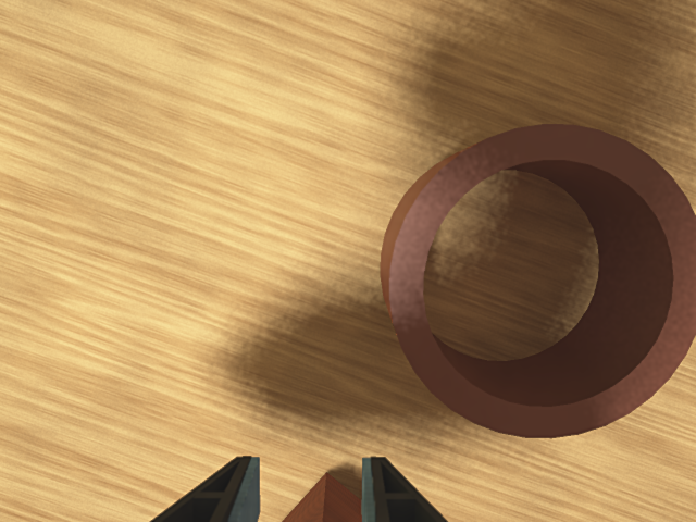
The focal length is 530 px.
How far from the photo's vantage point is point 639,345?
0.551 feet

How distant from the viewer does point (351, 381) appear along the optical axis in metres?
0.21

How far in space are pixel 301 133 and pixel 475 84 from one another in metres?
0.07

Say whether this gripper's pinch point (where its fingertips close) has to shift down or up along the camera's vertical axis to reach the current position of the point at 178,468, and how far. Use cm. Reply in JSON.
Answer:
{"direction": "down", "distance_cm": 1.9}

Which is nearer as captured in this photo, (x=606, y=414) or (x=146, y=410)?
(x=606, y=414)

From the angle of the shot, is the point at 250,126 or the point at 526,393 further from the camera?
the point at 250,126

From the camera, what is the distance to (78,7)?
198 millimetres

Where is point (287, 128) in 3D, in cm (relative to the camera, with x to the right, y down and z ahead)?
(-2.3, -5.1, 20.2)

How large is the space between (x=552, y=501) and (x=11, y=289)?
0.24 metres

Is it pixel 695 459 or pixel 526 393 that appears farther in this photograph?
pixel 695 459

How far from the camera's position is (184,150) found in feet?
0.67

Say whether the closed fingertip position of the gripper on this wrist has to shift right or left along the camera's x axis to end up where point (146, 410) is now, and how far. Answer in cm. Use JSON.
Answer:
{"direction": "left", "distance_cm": 7.1}

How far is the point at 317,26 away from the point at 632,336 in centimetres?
15.7

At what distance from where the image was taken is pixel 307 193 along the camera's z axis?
20.5 centimetres

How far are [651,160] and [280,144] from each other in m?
0.13

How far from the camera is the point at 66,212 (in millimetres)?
206

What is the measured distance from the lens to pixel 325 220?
206mm

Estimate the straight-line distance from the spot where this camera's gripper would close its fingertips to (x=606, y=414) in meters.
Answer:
0.09

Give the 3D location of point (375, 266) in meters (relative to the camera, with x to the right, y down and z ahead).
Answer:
(0.011, 0.002, 0.208)

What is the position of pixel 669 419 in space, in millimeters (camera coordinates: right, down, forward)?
(131, 64, 214)

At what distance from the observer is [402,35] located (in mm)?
199

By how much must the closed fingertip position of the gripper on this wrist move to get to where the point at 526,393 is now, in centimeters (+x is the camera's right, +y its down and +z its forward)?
(7.1, -2.2, 2.0)

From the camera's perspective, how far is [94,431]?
21.6 cm

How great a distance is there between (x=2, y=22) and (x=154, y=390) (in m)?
0.15

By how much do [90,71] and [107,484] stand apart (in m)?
0.17
